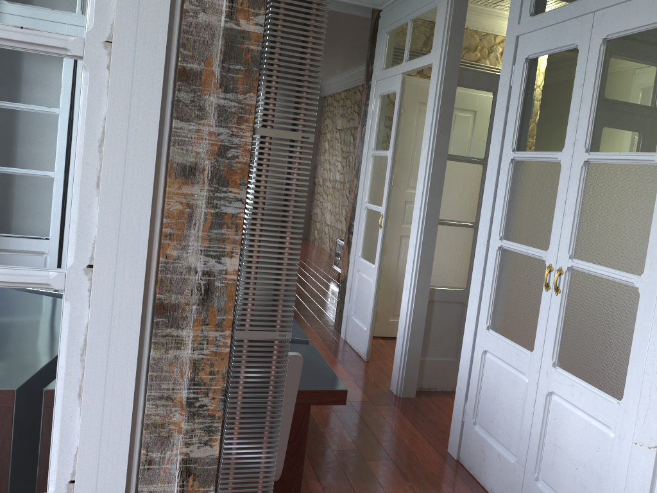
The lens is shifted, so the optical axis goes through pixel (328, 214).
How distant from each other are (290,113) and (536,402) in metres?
1.88

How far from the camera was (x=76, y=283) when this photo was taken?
1.07m

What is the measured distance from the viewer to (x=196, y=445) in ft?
3.75

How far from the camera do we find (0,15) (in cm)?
100

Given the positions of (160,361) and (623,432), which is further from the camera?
(623,432)

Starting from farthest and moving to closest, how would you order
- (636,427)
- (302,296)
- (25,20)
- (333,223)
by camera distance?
(333,223) → (302,296) → (636,427) → (25,20)

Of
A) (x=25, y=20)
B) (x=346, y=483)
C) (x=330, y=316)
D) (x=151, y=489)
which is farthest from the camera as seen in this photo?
(x=330, y=316)

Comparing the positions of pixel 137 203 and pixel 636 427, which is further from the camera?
pixel 636 427

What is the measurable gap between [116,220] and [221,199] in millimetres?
198

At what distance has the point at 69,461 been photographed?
1.10 meters

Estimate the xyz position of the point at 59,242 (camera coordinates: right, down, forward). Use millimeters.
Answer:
(-504, 53, 1067)

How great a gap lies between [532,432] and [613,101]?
1400 millimetres

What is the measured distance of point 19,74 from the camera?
1.02m

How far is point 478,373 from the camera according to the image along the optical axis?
2.86 meters

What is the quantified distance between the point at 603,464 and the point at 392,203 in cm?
305

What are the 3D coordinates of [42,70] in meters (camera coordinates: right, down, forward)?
(-0.52, -0.26, 1.03)

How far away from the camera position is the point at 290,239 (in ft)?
3.69

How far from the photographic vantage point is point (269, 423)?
1156mm

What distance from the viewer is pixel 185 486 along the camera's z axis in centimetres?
115

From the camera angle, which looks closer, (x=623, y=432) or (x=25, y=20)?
(x=25, y=20)

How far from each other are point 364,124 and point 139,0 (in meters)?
3.95

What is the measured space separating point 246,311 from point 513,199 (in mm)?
1944

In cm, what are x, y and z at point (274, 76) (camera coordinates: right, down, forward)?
(-10, -27, 109)
